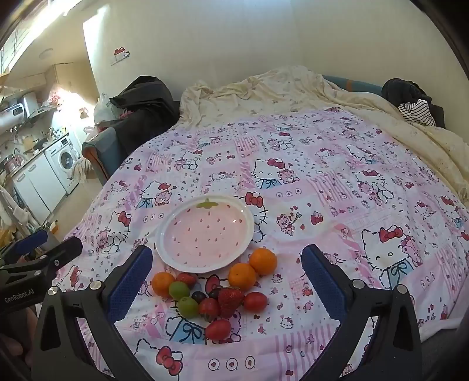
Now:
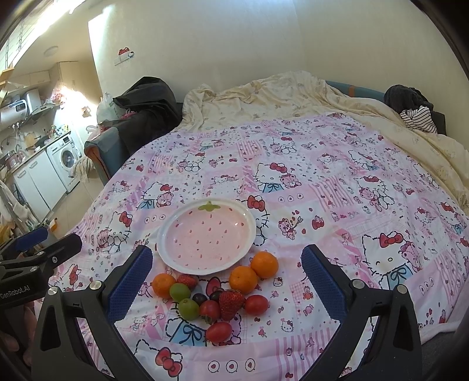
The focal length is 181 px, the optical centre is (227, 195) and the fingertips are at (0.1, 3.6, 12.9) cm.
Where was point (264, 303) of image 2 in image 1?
[263, 300]
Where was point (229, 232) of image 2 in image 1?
[228, 229]
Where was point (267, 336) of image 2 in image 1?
[267, 333]
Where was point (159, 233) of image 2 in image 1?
[158, 232]
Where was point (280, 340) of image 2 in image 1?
[280, 337]
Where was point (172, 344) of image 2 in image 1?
[173, 343]
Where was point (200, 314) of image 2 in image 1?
[199, 312]
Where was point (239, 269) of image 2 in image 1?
[238, 266]
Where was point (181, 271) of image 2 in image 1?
[180, 269]
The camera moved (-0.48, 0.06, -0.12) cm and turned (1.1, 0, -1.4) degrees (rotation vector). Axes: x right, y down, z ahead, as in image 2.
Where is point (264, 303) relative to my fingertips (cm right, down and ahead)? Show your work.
In image 1: (263, 300)
Lens distortion: too large to triangulate
Depth ~ 20.8 cm
Right of the camera ~ 5.0 cm
Down from the camera ~ 14.6 cm
From the fingertips = (right, down, depth) - fingertips = (5.0, 14.6, 20.8) - (0.1, 3.6, 12.9) = (4.9, 11.0, 7.9) cm
Is that point where the fingertips would close? no
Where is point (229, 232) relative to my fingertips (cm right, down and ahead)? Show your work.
In image 1: (228, 229)
Lens distortion: small
With the camera's turn undone = (228, 229) rotated by (-1.1, 0, 1.4) degrees = (227, 233)
Parallax in x = 227 - 229 = -2 px, too small to triangulate
Depth ~ 36.4 cm
Right of the camera ~ 0.5 cm
Down from the camera ~ 7.7 cm
From the fingertips = (right, down, depth) - fingertips = (0.5, 7.7, 36.4) - (0.1, 3.6, 12.9) = (0.4, 4.1, 23.5) cm
Is that point where the fingertips would close? no
